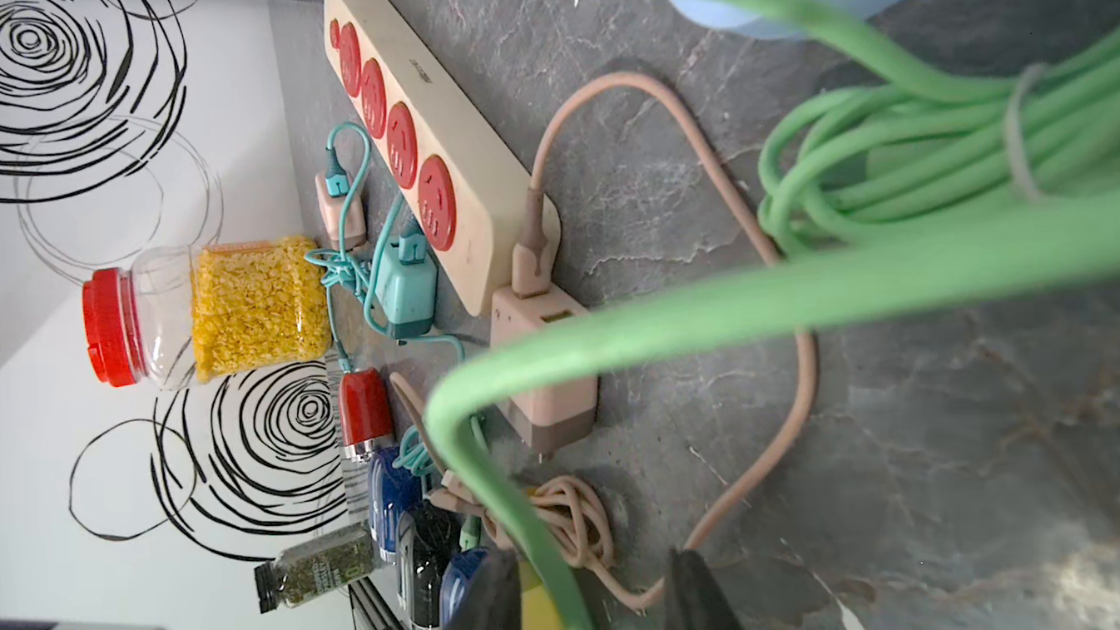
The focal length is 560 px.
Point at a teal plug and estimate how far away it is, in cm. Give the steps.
Pixel: (404, 280)
Edge pixels: (405, 232), (405, 339)
Size in the image = 339 - 232 = 107 px
Actual size ≈ 6.2 cm
Distance from the camera = focal length · actual size / size in the image = 560 · 6.2 / 107 = 32.4 cm
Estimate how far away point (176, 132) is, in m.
0.703
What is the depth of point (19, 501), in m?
0.591
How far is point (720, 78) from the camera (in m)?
0.141
